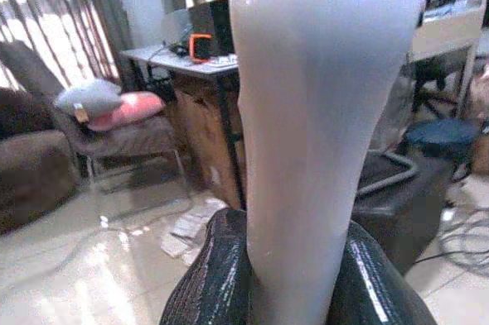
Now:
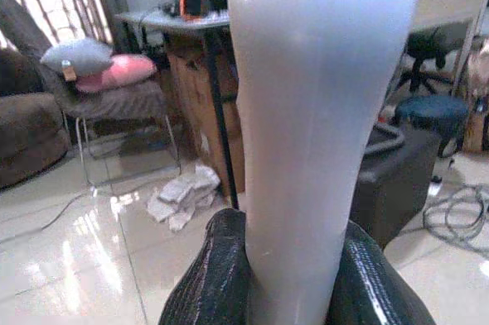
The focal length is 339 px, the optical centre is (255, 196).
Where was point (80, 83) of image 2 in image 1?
[92, 124]
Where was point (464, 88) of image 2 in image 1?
[469, 111]
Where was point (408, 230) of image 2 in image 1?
[425, 258]
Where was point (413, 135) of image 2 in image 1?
[425, 163]
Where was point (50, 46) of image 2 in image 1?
[61, 89]
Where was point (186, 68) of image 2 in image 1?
[195, 104]
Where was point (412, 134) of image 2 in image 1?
[423, 162]
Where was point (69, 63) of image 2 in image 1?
[81, 106]
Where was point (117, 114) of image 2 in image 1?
[128, 151]
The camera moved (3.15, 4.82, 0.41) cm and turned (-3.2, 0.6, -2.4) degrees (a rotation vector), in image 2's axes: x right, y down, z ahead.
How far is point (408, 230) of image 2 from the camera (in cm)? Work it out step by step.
Same point in image 1: (425, 258)
Lens distortion: small
With the camera's turn undone = (425, 258) rotated by (3.2, -0.6, 2.4) degrees = (417, 245)
Disparity in y = 245 - 230 = 15 px
Pixels from centre = 245 - 196 = 49 px
Depth = (focal length · move down - pixels from centre · move ahead) / disparity = (339 · 4.82 - 49 · 0.41) / 15 = (1633.98 - 20.09) / 15 = 1613.89 / 15 = 107.6 cm
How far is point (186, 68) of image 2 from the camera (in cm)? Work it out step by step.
Same point in image 1: (195, 104)
Lens distortion: small
With the camera's turn undone = (195, 104) rotated by (3.2, -0.6, 2.4) degrees = (195, 81)
Disparity in y = 81 - 68 = 13 px
Pixels from centre = 81 - 196 = -115 px
Depth = (focal length · move down - pixels from centre · move ahead) / disparity = (339 · 4.82 - (-115) · 0.41) / 13 = (1633.98 - (-47.15)) / 13 = 1681.13 / 13 = 129.3 cm
